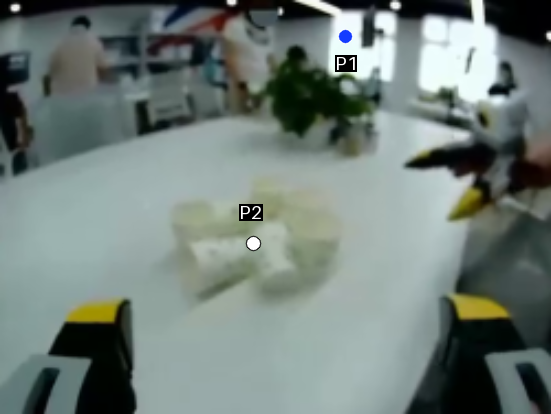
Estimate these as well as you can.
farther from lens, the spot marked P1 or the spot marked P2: the spot marked P1
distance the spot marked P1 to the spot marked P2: 231.0 inches
